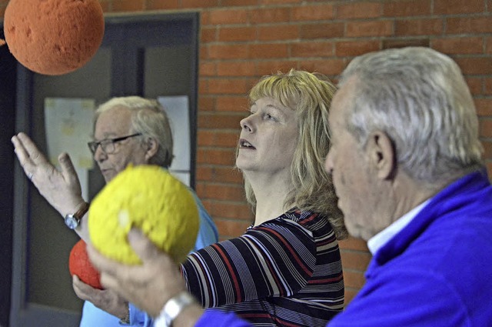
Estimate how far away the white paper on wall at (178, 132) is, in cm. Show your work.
Edge pixels: (173, 95), (177, 170)
Actual size ≈ 24.8 cm
Apparent size = sqrt((177 - 173)^2 + (170 - 95)^2) = 75 px
Focal length ≈ 1220 px
Depth = focal length * actual size / apparent size = 1220 * 24.8 / 75 = 403.4 cm
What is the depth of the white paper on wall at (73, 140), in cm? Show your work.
Edge pixels: (89, 98), (86, 201)
Actual size ≈ 38.5 cm
Apparent size = sqrt((89 - 86)^2 + (201 - 98)^2) = 103 px
Depth = focal length * actual size / apparent size = 1220 * 38.5 / 103 = 456.0 cm
